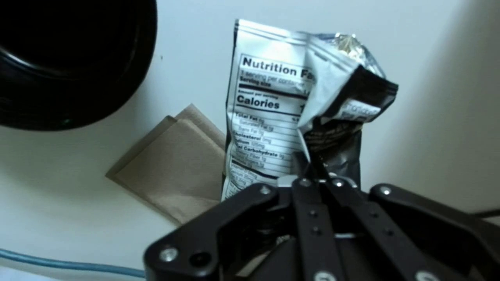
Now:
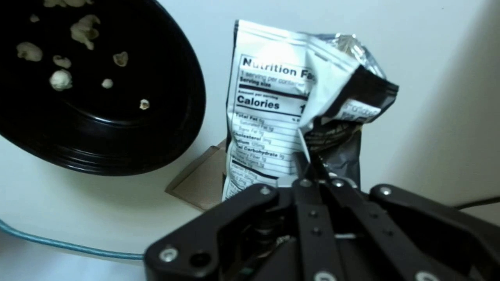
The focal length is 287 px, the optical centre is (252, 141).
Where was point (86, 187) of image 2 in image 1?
[3, 162]
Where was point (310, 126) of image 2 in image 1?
moved
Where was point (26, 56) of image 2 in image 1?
out of view
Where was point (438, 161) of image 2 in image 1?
[427, 162]
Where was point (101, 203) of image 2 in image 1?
[22, 188]
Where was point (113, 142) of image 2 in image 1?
[37, 90]
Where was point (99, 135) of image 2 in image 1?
[21, 80]
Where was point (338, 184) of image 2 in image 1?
on the gripper
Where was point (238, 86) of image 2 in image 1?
moved
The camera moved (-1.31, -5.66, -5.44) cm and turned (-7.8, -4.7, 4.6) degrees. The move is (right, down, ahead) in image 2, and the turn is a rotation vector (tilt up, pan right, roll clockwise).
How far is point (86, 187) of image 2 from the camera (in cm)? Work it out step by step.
In image 1: (3, 162)
Lens distortion: small
Without the rotation = (3, 162) rotated by (7.8, 4.7, -4.6) degrees = (43, 140)
Shift in y = 140 - 187 = -47 px
Pixels from centre = 140 - 141 = -1 px
Depth = (focal length * move down - pixels from centre * move ahead) / shift = (287 * (-5.66) - (-1) * (-5.44)) / (-47) = (-1624.42 - 5.44) / (-47) = -1629.86 / (-47) = 34.7 cm
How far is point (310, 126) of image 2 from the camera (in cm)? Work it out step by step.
In image 1: it moved, so can't triangulate
Depth: about 14.6 cm
